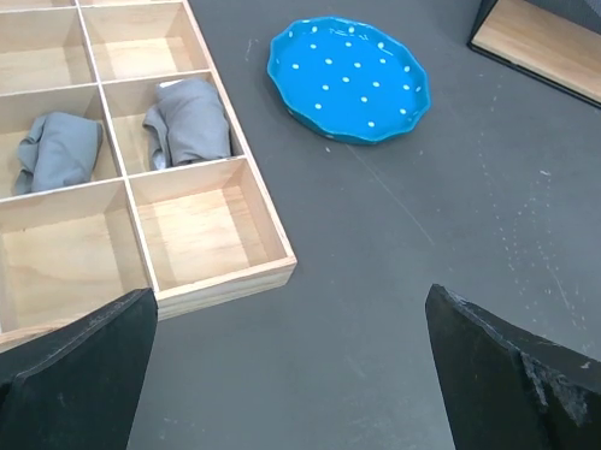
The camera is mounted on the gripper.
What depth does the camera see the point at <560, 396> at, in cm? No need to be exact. 8 cm
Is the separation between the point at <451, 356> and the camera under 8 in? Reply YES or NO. YES
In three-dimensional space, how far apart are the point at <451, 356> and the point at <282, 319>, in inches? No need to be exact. 12 in
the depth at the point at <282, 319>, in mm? 412 mm
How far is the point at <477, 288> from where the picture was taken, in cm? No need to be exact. 47 cm
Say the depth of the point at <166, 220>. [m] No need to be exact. 0.43 m
